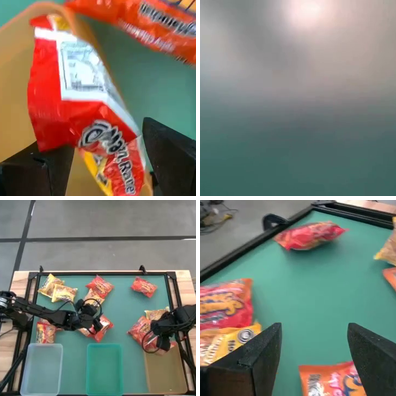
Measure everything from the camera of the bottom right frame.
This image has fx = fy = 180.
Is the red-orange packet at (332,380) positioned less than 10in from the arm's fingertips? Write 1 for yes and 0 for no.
1
